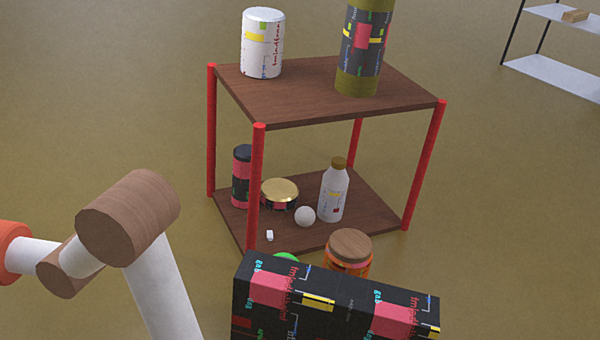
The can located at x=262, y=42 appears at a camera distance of 82.9 cm.
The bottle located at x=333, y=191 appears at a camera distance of 97.6 cm.
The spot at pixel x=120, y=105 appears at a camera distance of 136.1 cm.
